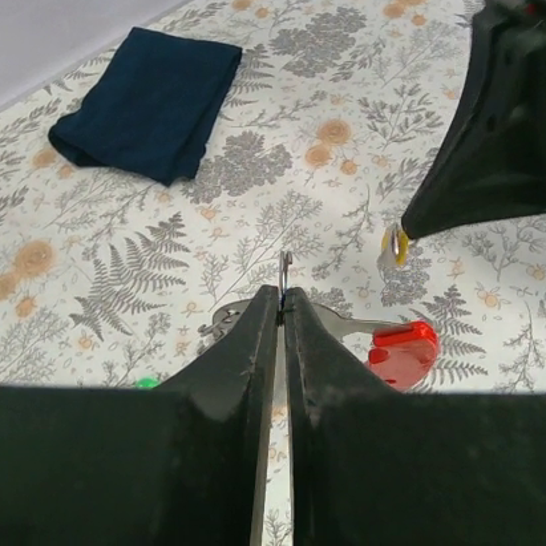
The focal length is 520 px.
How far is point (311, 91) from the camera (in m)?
0.654
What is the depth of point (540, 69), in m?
0.221
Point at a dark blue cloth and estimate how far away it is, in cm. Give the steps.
Position in the image: (144, 121)
Endpoints: (97, 82), (212, 127)
Span in the image = √((212 − 97)² + (127 − 82)²) = 123 px
Physical span ≈ 15.6 cm
Depth = focal length × physical span ÷ span in the image = 520 × 15.6 ÷ 123 = 66.0 cm
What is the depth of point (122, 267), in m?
0.540
